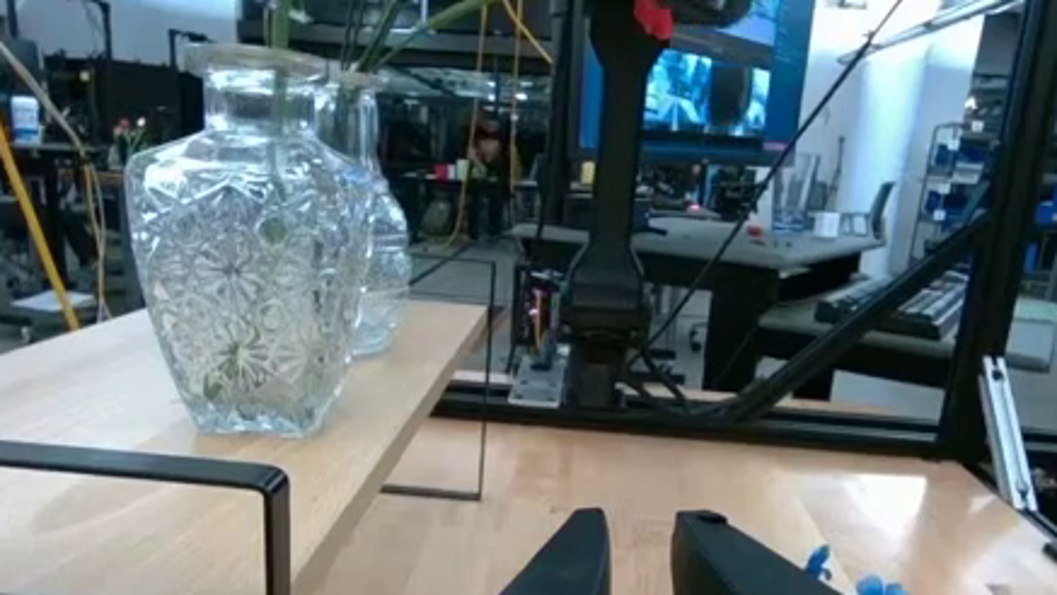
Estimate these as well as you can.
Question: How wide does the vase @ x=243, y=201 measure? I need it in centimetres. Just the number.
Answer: 7.3

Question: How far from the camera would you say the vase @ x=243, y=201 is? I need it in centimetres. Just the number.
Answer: 24.4

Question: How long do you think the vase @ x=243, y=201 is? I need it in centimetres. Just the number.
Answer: 12.9

